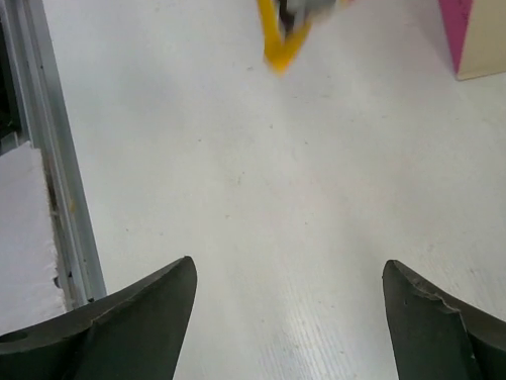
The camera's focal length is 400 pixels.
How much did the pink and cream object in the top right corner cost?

The photo doesn't show its price, so I can't tell.

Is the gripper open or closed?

The gripper is open, with a wide gap between its two black fingers.

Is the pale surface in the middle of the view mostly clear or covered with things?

It is mostly clear, with only a few things near its edges.

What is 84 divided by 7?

84 divided by 7 is 12.

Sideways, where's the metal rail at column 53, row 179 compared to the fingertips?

left: 25.9 cm

